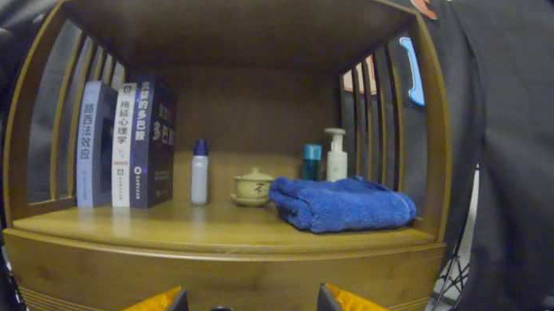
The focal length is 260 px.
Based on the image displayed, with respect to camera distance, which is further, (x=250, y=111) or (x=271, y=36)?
(x=250, y=111)

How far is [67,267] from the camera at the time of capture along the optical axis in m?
0.17

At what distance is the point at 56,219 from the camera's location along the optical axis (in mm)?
232

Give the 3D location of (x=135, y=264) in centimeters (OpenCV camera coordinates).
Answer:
(-12.9, 11.1, 19.1)

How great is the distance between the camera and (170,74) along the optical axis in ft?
2.08

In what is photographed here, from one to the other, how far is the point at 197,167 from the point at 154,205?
4.61 inches

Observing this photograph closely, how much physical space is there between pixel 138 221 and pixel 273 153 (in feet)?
1.46

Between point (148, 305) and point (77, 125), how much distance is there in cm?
38.4

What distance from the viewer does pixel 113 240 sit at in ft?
0.66

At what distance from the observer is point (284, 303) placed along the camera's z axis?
0.22m

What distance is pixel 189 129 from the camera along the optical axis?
63.6cm

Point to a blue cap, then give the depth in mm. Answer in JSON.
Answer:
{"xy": [200, 148], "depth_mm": 499}

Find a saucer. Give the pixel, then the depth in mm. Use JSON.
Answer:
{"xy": [251, 202], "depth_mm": 477}

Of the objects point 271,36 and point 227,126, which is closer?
point 271,36

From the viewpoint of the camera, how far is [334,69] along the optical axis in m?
0.64

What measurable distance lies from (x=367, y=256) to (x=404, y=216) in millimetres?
119

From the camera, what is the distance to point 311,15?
0.39 meters

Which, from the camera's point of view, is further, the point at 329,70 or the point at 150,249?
the point at 329,70

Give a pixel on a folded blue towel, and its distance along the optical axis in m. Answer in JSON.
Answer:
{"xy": [340, 204], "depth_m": 0.298}

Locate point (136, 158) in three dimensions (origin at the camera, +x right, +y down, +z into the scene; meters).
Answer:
(-0.234, -0.001, 0.392)

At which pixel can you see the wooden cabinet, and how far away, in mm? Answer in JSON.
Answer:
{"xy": [224, 278], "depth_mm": 207}

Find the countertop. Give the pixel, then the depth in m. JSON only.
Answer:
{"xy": [186, 229], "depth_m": 0.273}

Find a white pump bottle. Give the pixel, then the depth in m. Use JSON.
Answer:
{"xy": [336, 154], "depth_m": 0.574}
